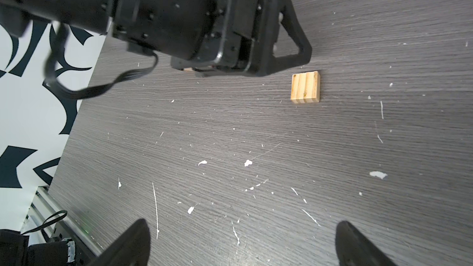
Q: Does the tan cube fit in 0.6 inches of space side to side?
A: no
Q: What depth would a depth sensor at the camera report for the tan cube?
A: The depth is 9.3 inches.
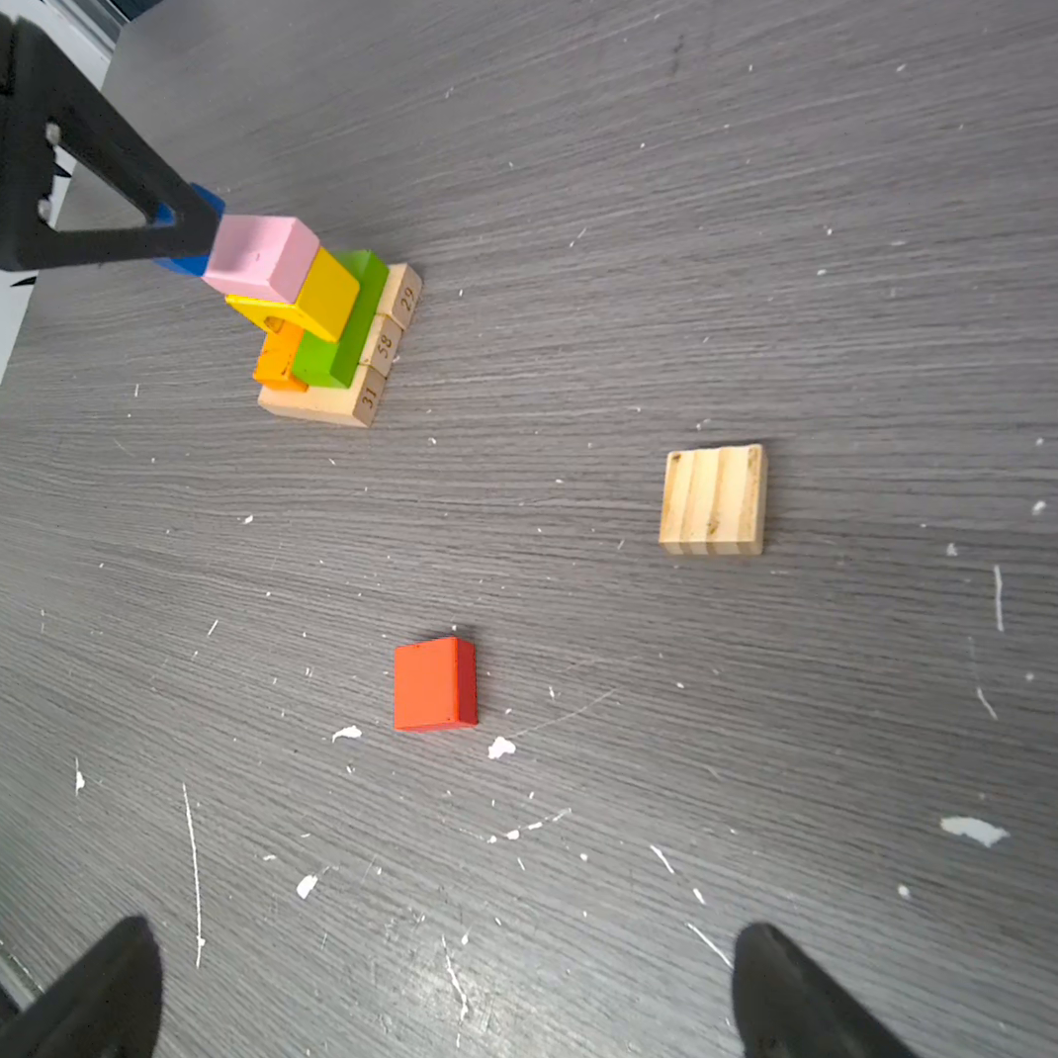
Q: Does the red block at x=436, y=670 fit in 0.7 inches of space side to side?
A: no
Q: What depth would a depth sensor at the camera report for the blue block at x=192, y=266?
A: The depth is 10.7 inches.
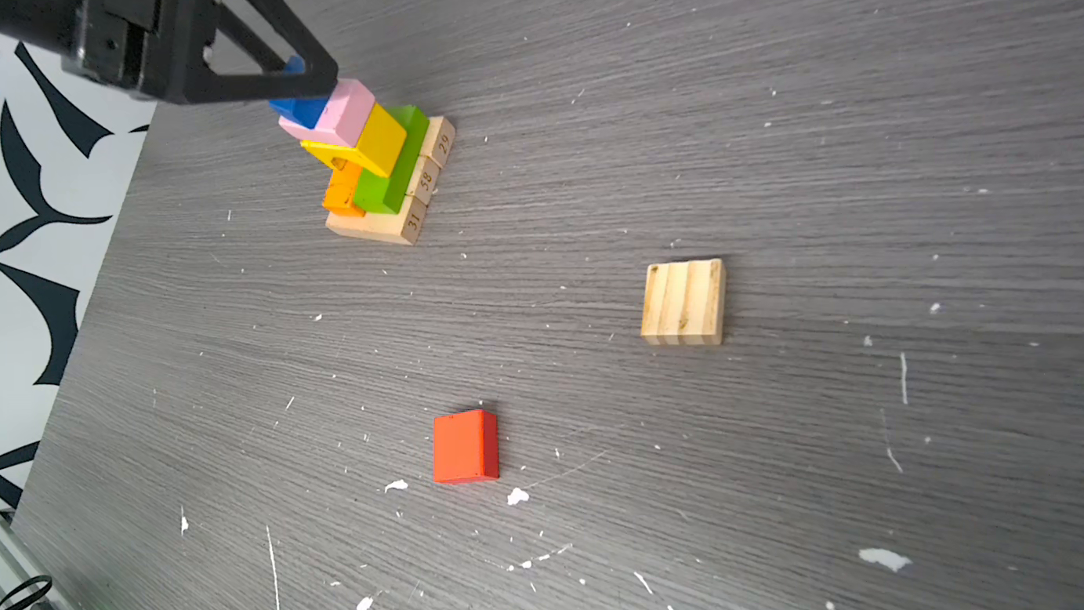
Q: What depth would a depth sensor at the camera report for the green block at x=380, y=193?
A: The depth is 12.1 inches.
